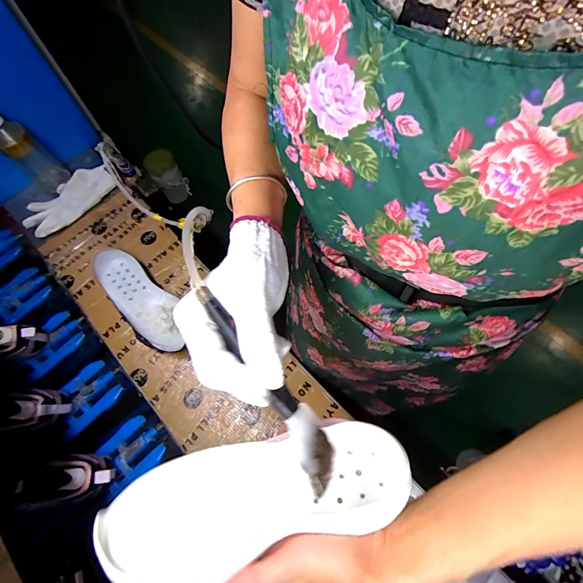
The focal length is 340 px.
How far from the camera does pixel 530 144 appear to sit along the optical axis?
0.468 ft

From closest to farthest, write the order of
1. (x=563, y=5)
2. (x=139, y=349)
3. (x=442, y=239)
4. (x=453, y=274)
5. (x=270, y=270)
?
(x=563, y=5), (x=442, y=239), (x=453, y=274), (x=270, y=270), (x=139, y=349)

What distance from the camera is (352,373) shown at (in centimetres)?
50.3

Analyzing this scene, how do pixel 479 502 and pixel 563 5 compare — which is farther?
pixel 479 502

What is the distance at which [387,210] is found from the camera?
210mm

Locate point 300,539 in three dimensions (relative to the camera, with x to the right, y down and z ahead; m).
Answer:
(0.006, 0.174, 0.236)

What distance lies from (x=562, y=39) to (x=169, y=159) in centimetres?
82.2

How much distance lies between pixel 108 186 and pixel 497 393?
1329mm

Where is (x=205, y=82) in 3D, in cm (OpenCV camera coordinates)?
(-39.2, -94.9, 153.2)

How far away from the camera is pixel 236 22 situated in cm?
31.0

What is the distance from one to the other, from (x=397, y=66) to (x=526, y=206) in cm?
8.9

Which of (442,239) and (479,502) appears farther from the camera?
(479,502)

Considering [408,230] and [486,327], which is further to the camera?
[486,327]

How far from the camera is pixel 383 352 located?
0.387 metres

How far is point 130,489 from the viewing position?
0.255 meters

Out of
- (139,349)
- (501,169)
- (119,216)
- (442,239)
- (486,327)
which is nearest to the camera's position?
(501,169)

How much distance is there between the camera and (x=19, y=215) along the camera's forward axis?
72.3cm

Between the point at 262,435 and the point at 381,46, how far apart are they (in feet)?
1.718

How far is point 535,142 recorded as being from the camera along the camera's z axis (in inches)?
5.55

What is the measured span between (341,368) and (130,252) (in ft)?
1.546

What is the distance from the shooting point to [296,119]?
0.218 m

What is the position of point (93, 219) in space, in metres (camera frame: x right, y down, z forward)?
(-0.415, -0.152, 0.708)

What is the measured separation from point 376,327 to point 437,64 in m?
0.256
